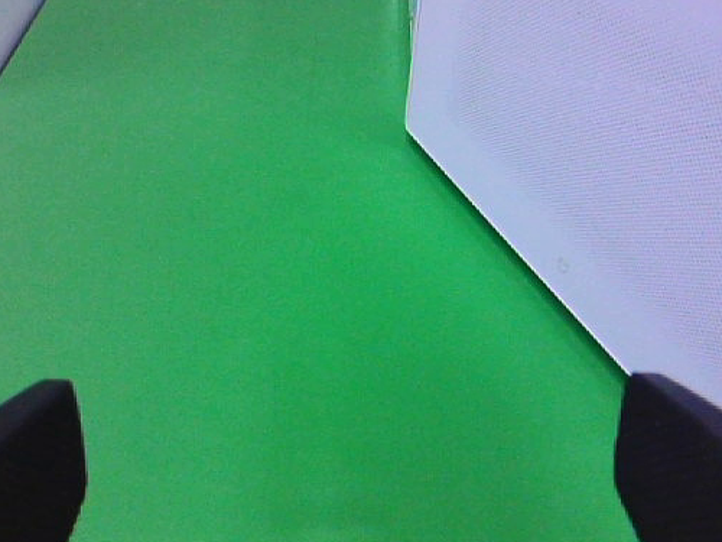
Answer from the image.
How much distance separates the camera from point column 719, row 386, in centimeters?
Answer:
35.0
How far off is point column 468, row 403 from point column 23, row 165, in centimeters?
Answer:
36.4
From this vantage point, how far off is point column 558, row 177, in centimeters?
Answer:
39.8
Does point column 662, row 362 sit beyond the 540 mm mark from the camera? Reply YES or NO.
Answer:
NO.
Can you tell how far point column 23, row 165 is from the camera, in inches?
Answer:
20.6
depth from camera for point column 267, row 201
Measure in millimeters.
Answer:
504
